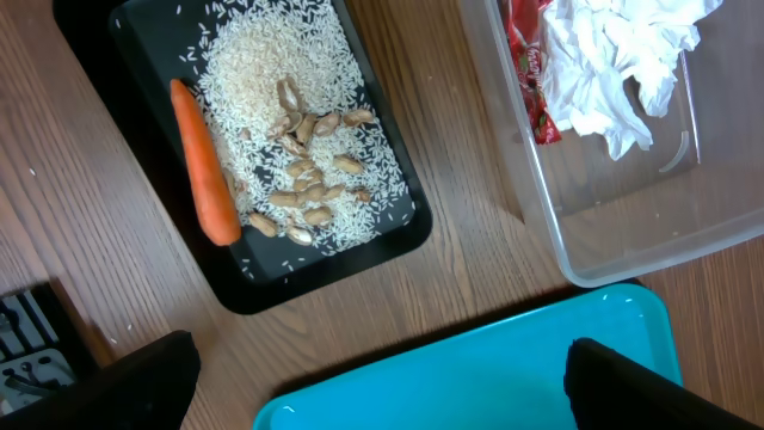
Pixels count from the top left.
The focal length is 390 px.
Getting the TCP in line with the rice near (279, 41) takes 80 mm to the left and 63 mm up.
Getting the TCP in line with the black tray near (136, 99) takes 195 mm to the left and 22 mm up.
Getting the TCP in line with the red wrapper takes 94 mm to the right and 79 mm up.
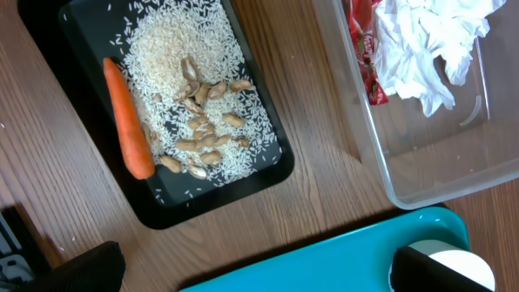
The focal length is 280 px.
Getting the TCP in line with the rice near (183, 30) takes 80 mm to the left and 63 mm up.
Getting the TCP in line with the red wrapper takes 101 mm to the right and 51 mm up.
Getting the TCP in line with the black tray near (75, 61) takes 197 mm to the left and 33 mm up.
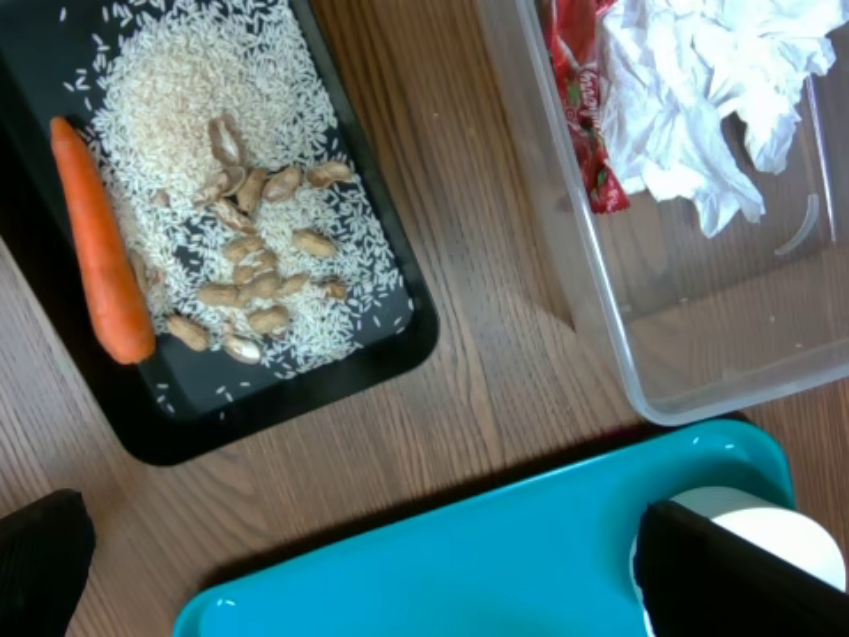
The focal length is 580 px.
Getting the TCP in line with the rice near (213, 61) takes 80 mm to the left and 63 mm up.
